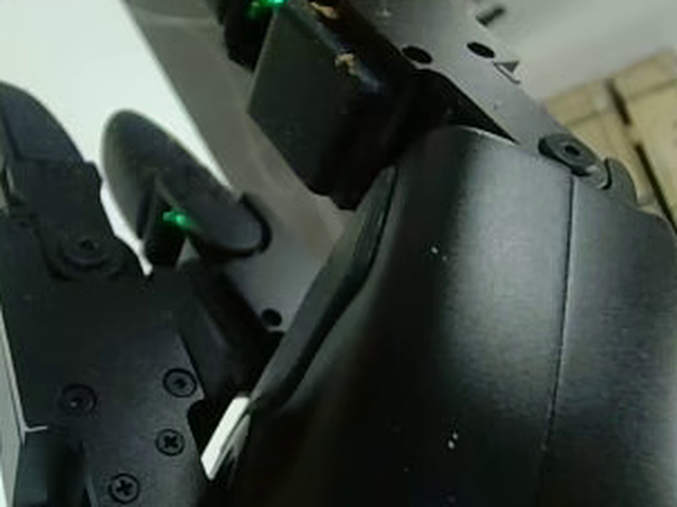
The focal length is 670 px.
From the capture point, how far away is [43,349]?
0.264 feet

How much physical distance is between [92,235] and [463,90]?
2.20 inches

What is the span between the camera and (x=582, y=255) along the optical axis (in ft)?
0.27

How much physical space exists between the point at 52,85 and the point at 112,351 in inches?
13.26

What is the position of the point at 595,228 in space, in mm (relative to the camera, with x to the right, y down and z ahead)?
(29, -3, 84)

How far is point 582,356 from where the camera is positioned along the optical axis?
0.239 ft

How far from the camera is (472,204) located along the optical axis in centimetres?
7.8

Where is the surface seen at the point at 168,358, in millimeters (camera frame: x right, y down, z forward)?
(-22, 14, 87)

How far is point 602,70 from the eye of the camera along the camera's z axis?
307.4 centimetres

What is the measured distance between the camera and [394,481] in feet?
0.20

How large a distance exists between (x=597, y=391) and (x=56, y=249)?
0.227 feet

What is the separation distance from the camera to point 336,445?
6.3cm

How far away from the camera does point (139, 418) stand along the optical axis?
0.261ft

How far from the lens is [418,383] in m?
0.07

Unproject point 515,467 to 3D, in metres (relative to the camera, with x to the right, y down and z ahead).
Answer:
(0.016, 0.020, 0.064)
